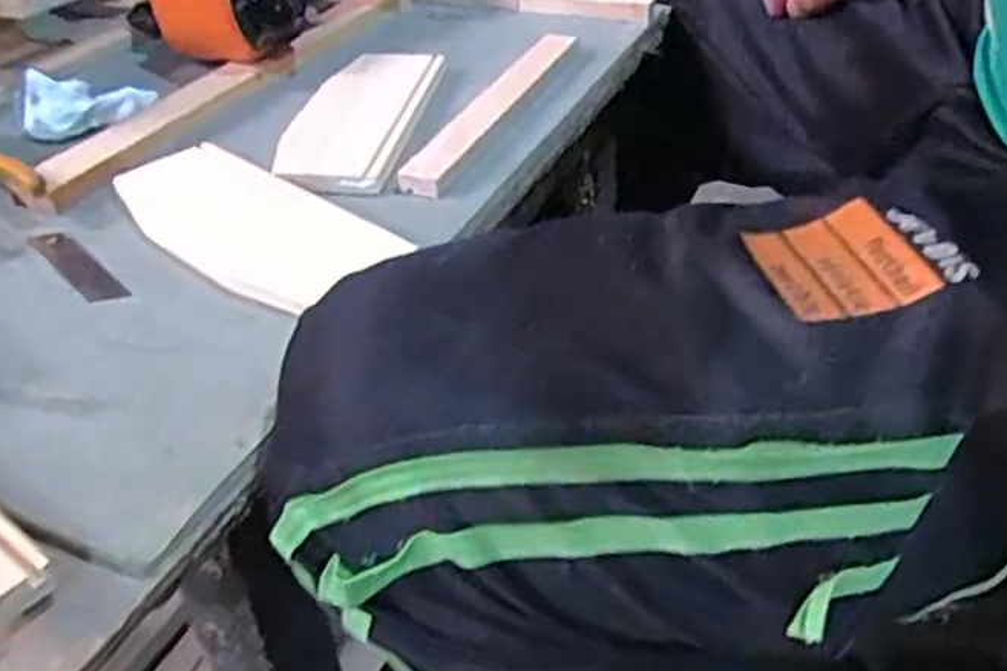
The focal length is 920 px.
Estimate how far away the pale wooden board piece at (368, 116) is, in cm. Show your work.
Opposite edges: (387, 54), (318, 193)
True size ~ 9.5 cm
Apparent size = sqrt((387 - 318)**2 + (193 - 54)**2) = 155 px
Distance = focal length * true size / apparent size = 920 * 9.5 / 155 = 56.4 cm
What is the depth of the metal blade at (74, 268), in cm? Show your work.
Opposite edges: (42, 233), (113, 301)
True size ~ 4.8 cm
Apparent size = sqrt((113 - 42)**2 + (301 - 233)**2) = 98 px
Distance = focal length * true size / apparent size = 920 * 4.8 / 98 = 45.1 cm
